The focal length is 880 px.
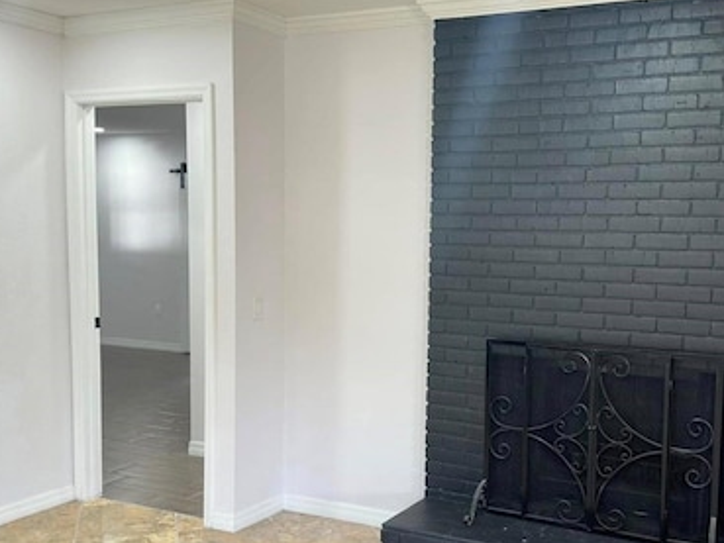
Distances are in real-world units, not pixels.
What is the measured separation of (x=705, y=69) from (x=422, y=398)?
1820 mm

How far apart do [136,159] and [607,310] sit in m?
7.35

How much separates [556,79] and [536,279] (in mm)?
809

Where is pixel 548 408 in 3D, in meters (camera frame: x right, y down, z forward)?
(0.77, 0.57, 3.56)

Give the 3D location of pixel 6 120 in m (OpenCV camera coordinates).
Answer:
(-1.60, -0.68, 4.17)

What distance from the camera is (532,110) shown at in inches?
142

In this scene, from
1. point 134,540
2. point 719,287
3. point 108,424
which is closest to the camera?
point 719,287

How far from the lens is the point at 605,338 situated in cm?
346

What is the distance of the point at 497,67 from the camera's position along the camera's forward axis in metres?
3.67

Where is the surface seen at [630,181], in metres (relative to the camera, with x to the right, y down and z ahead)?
(1.05, -0.35, 3.39)

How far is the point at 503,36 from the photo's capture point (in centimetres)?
366

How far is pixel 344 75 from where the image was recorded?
162 inches

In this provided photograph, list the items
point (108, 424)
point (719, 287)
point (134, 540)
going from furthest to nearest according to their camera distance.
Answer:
point (108, 424), point (134, 540), point (719, 287)

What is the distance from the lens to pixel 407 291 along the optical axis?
157 inches

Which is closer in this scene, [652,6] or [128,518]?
[652,6]

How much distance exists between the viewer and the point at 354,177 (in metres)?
4.11

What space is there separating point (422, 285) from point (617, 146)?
3.46 feet

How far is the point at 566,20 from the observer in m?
3.51

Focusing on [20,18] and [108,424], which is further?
[108,424]

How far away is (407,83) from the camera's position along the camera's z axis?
396 centimetres

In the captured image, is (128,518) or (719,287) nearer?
(719,287)

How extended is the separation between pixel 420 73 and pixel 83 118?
169 centimetres

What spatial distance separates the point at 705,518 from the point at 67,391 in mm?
3061
